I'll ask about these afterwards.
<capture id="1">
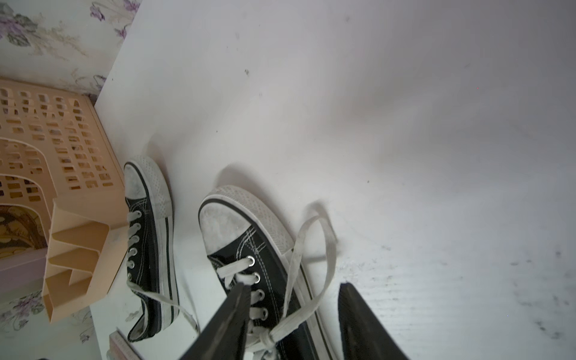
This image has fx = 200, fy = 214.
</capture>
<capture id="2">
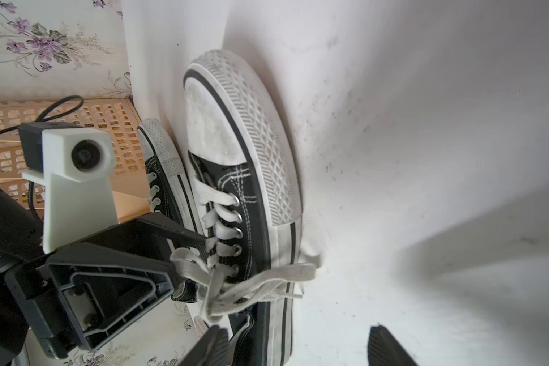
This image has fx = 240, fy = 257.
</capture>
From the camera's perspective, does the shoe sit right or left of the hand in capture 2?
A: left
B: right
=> A
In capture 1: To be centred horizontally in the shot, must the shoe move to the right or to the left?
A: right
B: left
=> A
